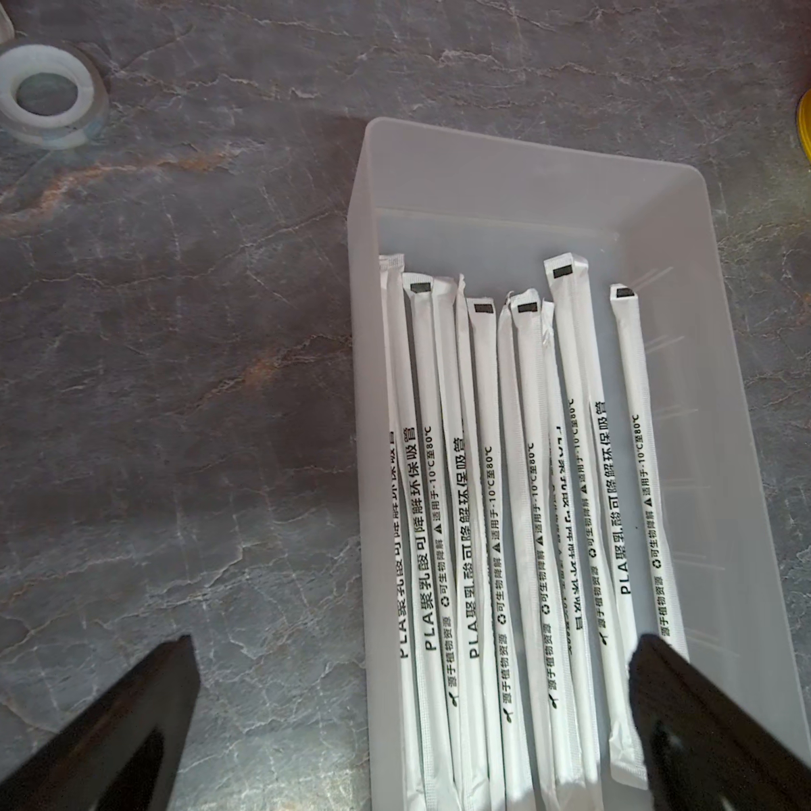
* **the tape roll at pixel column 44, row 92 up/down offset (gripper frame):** Up: 0.112 meters
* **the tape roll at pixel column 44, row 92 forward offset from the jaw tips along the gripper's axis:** 0.179 meters
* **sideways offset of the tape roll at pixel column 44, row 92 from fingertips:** Left: 0.163 meters
